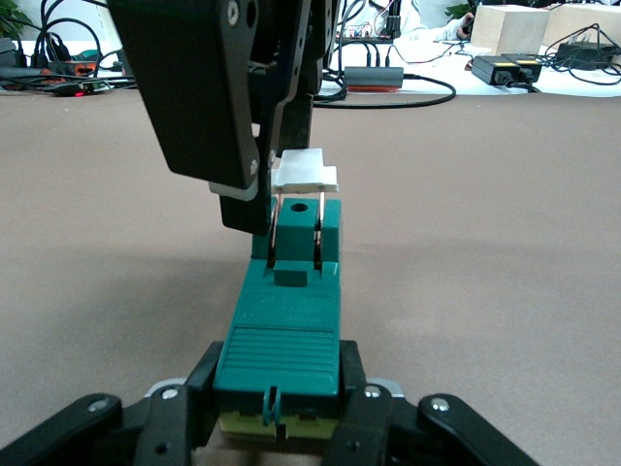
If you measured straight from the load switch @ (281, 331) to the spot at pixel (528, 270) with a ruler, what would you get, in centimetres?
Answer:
16.0 cm
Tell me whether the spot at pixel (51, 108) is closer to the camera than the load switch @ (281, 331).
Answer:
nope
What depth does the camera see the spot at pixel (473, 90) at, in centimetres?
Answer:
About 58.4 cm.
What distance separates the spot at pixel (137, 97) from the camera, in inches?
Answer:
22.3 in.
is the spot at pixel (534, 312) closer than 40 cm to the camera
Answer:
yep
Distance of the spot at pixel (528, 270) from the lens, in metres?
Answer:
Close to 0.221 m.
